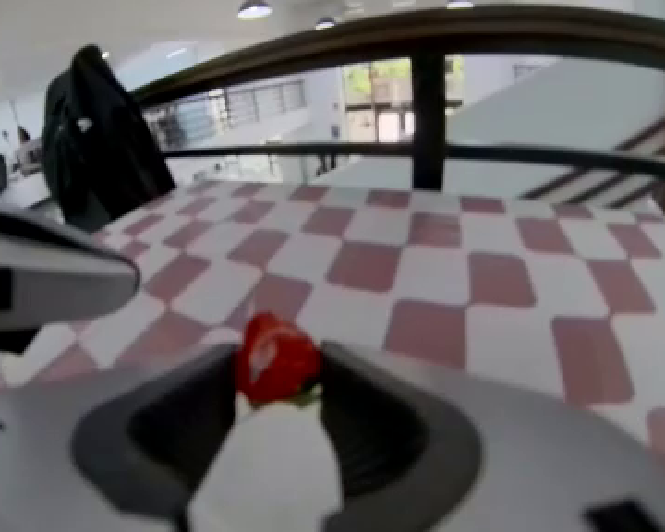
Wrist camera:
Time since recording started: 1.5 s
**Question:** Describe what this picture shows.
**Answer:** A gripper holds a small shiny red object over a checkered surface, with a dark railing and a bright indoor space behind it.

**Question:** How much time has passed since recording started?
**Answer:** 1.5 s

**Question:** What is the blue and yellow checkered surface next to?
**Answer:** It's red and white, not blue and yellow; it's next to a dark railing.

**Question:** Which sits further from the lens, the spot at pixel (181, 8) or the spot at pixel (74, 109)?
**Answer:** The spot at pixel (181, 8)

**Question:** Compared with the dark railing at (490, 32), is the spot at pixel (196, 76) farther from the camera?
**Answer:** Yes

